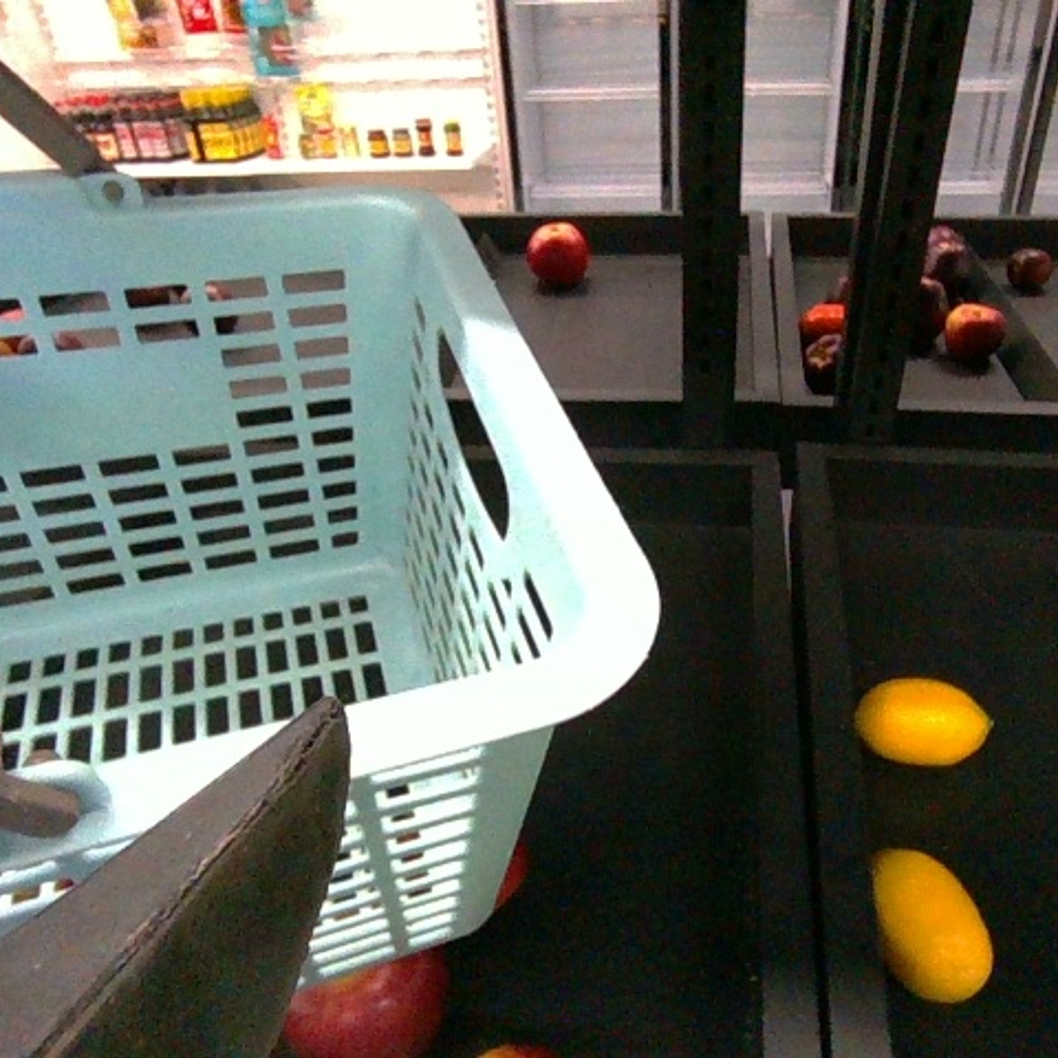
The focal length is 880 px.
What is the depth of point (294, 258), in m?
0.366
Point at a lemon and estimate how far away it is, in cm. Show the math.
Pixel: (922, 721)
Edges: (924, 677), (924, 765)
Span in pixels = 765 − 677 = 88 px
True span ≈ 6.0 cm
Distance = focal length × true span ÷ span in pixels = 880 × 6.0 ÷ 88 = 60.0 cm
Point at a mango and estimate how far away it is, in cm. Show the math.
Pixel: (931, 922)
Edges: (922, 853), (945, 1003)
Span in pixels = √((945 − 922)² + (1003 − 853)²) = 152 px
True span ≈ 7.7 cm
Distance = focal length × true span ÷ span in pixels = 880 × 7.7 ÷ 152 = 44.6 cm
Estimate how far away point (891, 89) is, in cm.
68.1
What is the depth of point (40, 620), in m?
0.418
